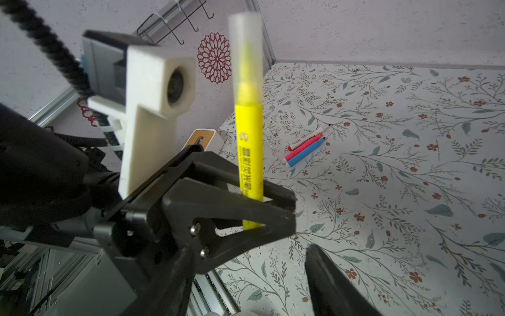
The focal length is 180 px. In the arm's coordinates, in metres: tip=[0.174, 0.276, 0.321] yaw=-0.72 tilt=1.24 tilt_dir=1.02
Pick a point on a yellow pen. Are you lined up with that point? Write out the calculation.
Yellow pen: pixel (244, 23)
Going straight down, the gripper lands at: (331, 300)
Error right in the image ≈ 0.036 m (as if seen from straight overhead; perspective puts the point's pixel left of the landing spot)
Error up in the image ≈ 0.064 m
Image right, in the arm's axes = (cos(yaw), sin(yaw)) = (cos(-0.72), sin(-0.72)) = (0.752, -0.659)
Image up, in the arm's axes = (-sin(yaw), cos(yaw)) = (0.659, 0.752)
Move = error right · image right + error up · image up = 0.036 · (0.752, -0.659) + 0.064 · (0.659, 0.752) = (0.069, 0.024) m
Goal = tip + move = (0.174, 0.276) + (0.069, 0.024) = (0.243, 0.300) m
Distance to move = √(0.069² + 0.024²) = 0.073 m
Lined up (within 0.02 m)? 0.073 ≥ 0.02, so no
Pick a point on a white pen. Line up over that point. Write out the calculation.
White pen: pixel (298, 142)
Going straight down, the gripper lands at: (331, 300)
Error right in the image ≈ 0.015 m (as if seen from straight overhead; perspective puts the point's pixel left of the landing spot)
Error up in the image ≈ 0.326 m
Image right, in the arm's axes = (cos(yaw), sin(yaw)) = (cos(-0.72), sin(-0.72)) = (0.752, -0.659)
Image up, in the arm's axes = (-sin(yaw), cos(yaw)) = (0.659, 0.752)
Move = error right · image right + error up · image up = 0.015 · (0.752, -0.659) + 0.326 · (0.659, 0.752) = (0.226, 0.235) m
Goal = tip + move = (0.174, 0.276) + (0.226, 0.235) = (0.400, 0.511) m
Distance to move = √(0.226² + 0.235²) = 0.326 m
Lined up already (within 0.02 m)? 0.326 ≥ 0.02, so no
